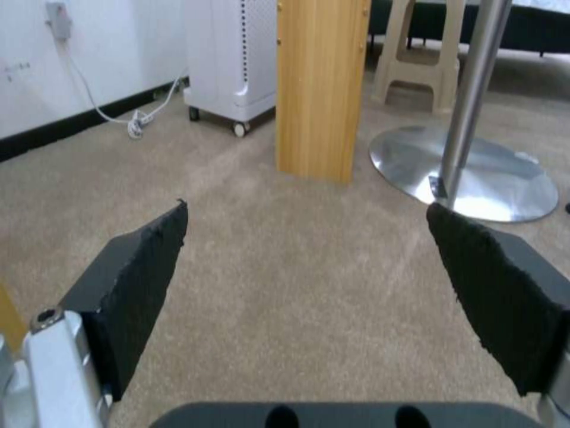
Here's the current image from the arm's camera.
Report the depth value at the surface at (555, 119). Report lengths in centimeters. 132.7
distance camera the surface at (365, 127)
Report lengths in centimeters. 119.0
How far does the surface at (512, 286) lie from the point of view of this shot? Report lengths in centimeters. 8.1
